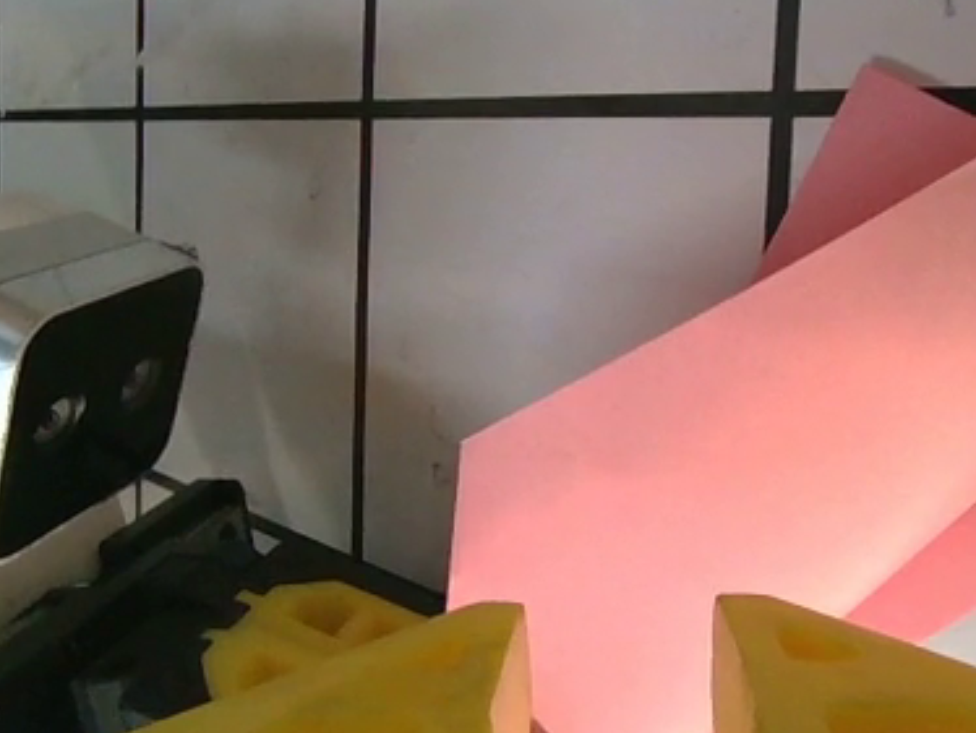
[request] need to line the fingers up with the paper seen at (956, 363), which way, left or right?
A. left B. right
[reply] B
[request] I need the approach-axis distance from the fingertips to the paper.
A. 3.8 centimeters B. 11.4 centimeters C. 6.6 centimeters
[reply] A
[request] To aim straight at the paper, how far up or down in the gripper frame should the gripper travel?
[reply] 0.7 centimeters up
